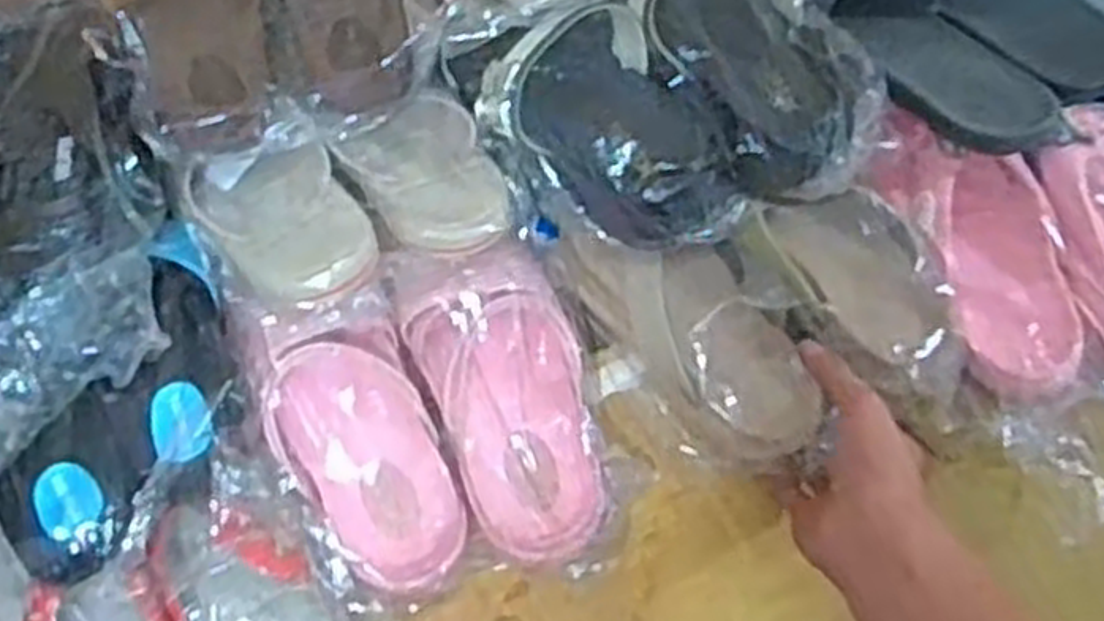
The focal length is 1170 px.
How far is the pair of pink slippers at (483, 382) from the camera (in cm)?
69.5
